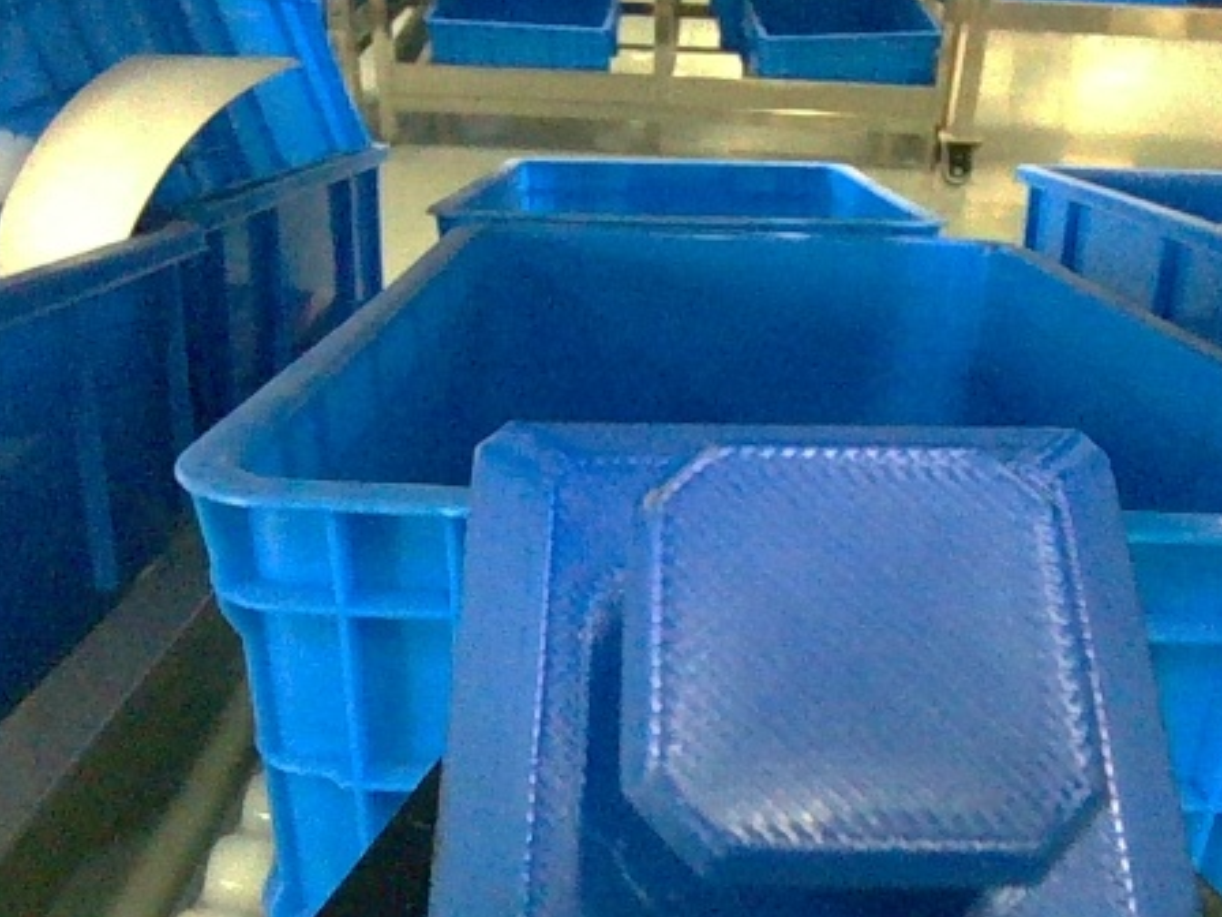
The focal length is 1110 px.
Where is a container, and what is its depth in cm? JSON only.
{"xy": [800, 184], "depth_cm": 104.4}
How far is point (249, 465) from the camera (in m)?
0.263
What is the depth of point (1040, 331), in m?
0.557
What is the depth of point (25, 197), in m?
0.567
